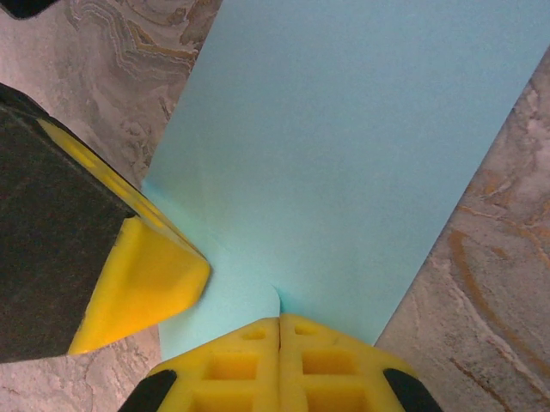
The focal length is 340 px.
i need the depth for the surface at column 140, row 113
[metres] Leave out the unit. 0.133
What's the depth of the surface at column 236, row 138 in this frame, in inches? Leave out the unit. 4.4
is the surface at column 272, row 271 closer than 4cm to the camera no
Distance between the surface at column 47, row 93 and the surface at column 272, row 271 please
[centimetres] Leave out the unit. 15.0
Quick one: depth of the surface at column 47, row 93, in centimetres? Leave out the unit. 16.5
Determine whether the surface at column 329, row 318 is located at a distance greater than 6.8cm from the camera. yes
